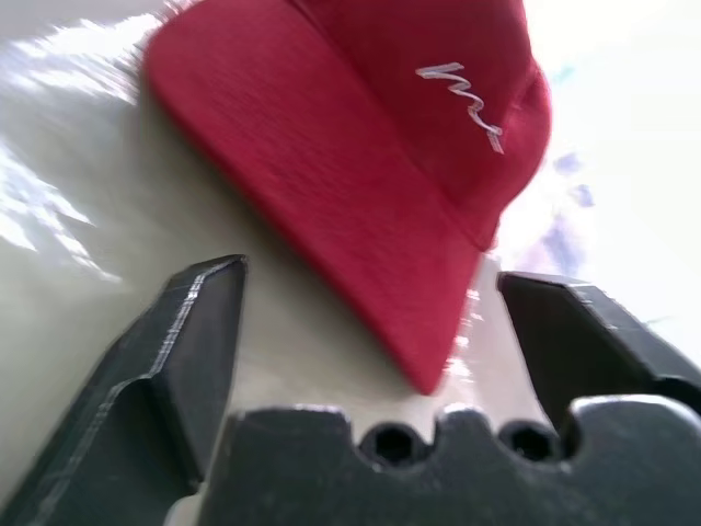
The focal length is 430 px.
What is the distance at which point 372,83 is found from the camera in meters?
0.137

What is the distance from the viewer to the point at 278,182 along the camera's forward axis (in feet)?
0.363

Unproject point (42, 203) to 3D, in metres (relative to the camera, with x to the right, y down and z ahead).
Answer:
(-0.061, -0.012, 0.086)

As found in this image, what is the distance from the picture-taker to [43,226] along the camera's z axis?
8.4 centimetres

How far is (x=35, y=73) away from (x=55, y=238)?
0.038 m

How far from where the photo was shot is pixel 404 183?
14.4 cm

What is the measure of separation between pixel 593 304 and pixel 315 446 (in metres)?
0.051

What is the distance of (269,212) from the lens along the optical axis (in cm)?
10.9

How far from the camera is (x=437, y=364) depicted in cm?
13.6

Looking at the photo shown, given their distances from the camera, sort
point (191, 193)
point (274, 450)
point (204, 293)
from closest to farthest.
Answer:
point (274, 450)
point (204, 293)
point (191, 193)

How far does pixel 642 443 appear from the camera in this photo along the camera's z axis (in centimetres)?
5.0

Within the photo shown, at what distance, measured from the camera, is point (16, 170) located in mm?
84

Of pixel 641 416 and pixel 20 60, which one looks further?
pixel 20 60

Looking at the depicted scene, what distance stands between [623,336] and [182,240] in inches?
3.53

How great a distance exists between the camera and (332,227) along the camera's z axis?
11.8 centimetres

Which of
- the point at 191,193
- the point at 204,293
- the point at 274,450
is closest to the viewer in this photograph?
the point at 274,450

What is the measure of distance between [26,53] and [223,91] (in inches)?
1.64

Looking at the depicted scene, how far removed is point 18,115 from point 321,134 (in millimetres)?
70

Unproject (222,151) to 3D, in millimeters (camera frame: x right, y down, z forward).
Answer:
(-30, -27, 106)

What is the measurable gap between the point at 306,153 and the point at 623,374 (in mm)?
88

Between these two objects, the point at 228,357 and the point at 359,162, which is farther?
the point at 359,162

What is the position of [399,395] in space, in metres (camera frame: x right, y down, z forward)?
(0.017, 0.040, 0.131)
